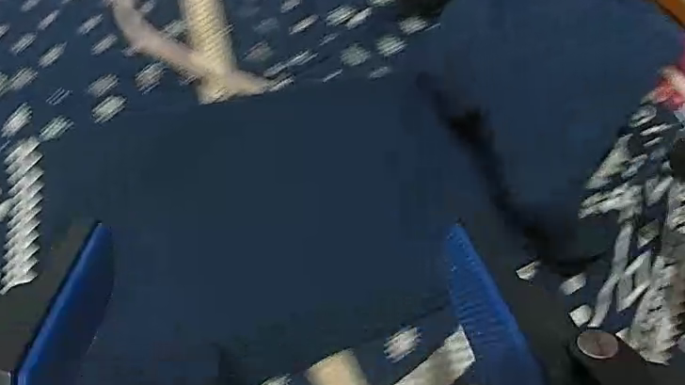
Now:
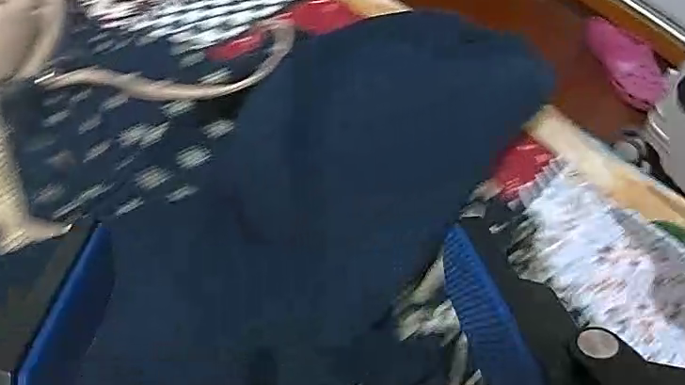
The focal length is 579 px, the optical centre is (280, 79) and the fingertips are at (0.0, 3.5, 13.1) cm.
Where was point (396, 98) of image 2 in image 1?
[570, 22]
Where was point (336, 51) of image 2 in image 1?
out of view
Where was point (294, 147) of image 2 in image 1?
[481, 50]
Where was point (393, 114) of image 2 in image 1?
[568, 34]
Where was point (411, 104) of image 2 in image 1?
[583, 29]
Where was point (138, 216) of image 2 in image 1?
[341, 87]
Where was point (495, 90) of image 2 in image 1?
[647, 33]
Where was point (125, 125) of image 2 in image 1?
[332, 6]
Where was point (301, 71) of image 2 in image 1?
out of view
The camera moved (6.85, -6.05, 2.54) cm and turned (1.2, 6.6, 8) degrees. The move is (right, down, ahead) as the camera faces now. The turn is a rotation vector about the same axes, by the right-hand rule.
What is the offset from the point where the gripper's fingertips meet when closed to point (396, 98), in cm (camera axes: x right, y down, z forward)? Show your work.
Match in image 1: (570, 22)
Lens distortion: too large to triangulate
Depth ≈ 30.8 cm
Right of the camera = (x - centre x) × depth / focal length = (396 - 280) × 30.8 / 579 = 6.2 cm
Down from the camera = (y - centre y) × depth / focal length = (98 - 79) × 30.8 / 579 = 1.0 cm
Offset = (right, down, depth) - fingertips = (6.2, 1.0, 30.8) - (0.0, 3.5, 13.1) = (6.2, -2.5, 17.7) cm
Between the fingers? no
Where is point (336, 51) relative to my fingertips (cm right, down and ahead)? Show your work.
Match in image 1: out of view, so can't triangulate
Depth ≈ 32.6 cm
Right of the camera = (x - centre x) × depth / focal length = (336 - 280) × 32.6 / 579 = 3.2 cm
Down from the camera = (y - centre y) × depth / focal length = (51 - 79) × 32.6 / 579 = -1.6 cm
Offset = (right, down, depth) - fingertips = (3.2, -1.6, 32.6) - (0.0, 3.5, 13.1) = (3.2, -5.1, 19.5) cm
Between the fingers? no
